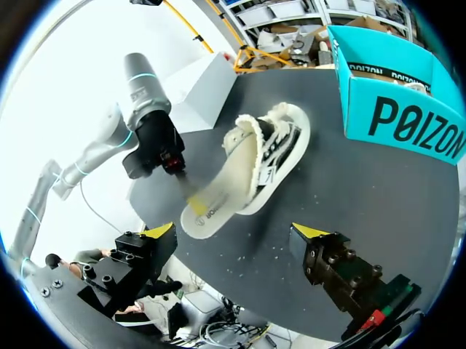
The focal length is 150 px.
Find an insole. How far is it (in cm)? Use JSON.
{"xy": [223, 196], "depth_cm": 24.9}
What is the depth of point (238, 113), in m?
0.448
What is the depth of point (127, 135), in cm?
27.7
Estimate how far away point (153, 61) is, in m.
1.205
